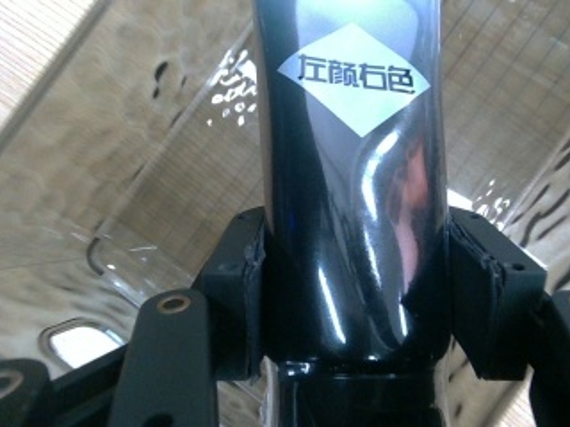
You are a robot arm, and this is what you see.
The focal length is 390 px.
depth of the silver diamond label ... 77 millimetres.
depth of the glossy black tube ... 75 millimetres.
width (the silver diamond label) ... 21 millimetres.
